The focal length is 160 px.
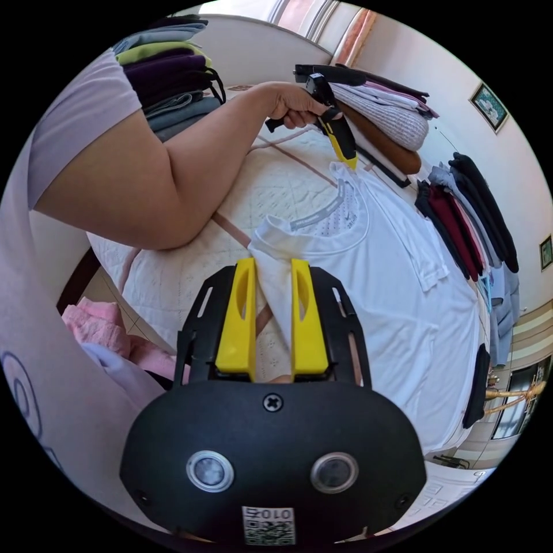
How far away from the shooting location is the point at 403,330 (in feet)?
0.69

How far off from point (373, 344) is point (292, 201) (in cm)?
24.7

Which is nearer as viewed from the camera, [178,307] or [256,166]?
[178,307]

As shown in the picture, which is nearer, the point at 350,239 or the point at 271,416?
the point at 271,416

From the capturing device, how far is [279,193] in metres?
0.24

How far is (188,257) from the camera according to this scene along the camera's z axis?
7.56 inches

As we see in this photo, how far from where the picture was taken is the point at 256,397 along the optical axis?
4.6cm

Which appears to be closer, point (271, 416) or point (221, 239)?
point (271, 416)

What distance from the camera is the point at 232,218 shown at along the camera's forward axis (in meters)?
0.21

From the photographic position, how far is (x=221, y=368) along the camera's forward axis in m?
0.06

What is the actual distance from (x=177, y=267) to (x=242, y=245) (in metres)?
0.09

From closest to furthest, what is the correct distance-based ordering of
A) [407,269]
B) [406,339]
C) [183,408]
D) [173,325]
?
[183,408] < [173,325] < [406,339] < [407,269]

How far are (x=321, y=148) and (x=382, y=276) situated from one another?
1.219ft

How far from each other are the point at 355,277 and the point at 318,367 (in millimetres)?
186

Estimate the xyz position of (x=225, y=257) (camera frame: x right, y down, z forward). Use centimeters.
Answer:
(-6.5, -3.2, 20.0)

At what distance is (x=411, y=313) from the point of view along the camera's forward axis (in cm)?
22.9

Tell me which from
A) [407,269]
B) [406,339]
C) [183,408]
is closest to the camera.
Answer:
[183,408]

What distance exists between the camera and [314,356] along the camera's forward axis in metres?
0.07

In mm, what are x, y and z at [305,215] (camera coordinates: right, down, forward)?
(45, -102, 233)

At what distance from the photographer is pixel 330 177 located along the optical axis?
11.63 inches

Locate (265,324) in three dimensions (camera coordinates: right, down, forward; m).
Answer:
(-0.012, 0.048, 0.181)

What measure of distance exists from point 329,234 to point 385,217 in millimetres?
178

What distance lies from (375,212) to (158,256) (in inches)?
15.61
